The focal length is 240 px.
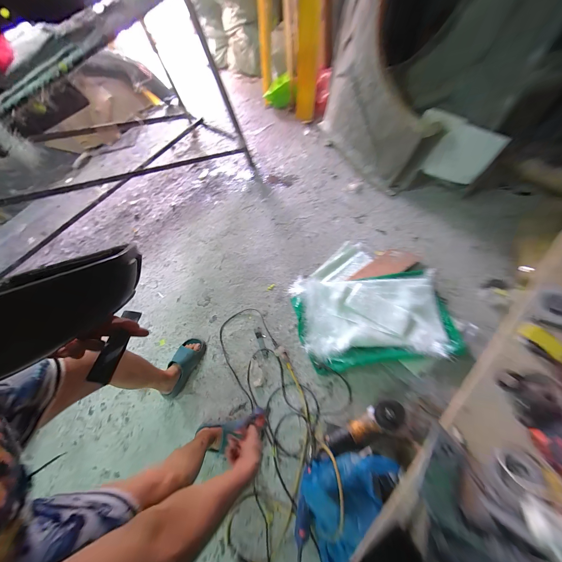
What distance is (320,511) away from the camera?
0.676 m

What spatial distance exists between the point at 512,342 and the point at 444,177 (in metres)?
0.917

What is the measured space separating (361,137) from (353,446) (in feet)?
4.435

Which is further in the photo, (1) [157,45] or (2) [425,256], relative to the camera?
(1) [157,45]

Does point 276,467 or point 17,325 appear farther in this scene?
point 276,467

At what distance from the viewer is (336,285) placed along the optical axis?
106.3 cm

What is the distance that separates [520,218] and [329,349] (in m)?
1.068

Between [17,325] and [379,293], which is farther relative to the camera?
[379,293]

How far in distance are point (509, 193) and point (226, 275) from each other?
1445mm

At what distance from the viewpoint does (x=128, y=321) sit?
383 mm

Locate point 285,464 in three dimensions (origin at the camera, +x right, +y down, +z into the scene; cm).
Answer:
(1.6, 65.9, 85.6)

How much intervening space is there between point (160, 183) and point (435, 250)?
1.663 m

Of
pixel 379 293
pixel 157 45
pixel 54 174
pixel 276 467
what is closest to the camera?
pixel 276 467

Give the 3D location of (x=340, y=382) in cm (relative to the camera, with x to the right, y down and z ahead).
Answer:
(23.1, 39.7, 92.9)

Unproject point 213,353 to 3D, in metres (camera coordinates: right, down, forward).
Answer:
(-0.302, 0.323, 1.068)

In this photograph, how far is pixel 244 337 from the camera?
3.536 ft

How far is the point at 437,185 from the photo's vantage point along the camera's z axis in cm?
120.0

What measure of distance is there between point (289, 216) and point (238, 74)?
4.975ft

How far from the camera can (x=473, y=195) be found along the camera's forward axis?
121.6cm

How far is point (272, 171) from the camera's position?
1.484 meters

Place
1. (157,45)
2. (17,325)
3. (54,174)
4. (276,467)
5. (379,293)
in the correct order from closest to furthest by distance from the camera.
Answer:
(17,325) → (276,467) → (379,293) → (157,45) → (54,174)

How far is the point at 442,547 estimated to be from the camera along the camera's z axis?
0.402 m

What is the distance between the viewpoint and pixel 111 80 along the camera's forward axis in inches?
67.33
